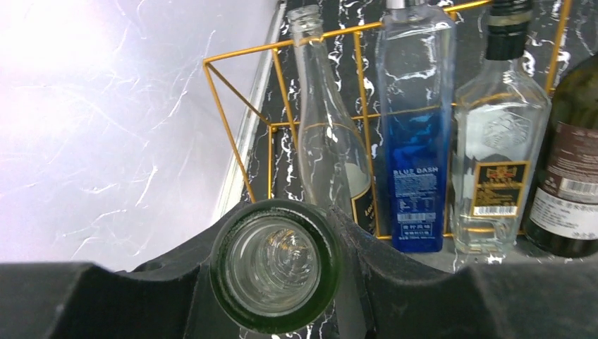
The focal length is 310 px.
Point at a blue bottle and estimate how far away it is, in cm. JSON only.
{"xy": [416, 176], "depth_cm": 31.2}
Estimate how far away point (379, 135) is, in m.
0.47
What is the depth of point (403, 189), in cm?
32.4
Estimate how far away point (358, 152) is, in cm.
33.3
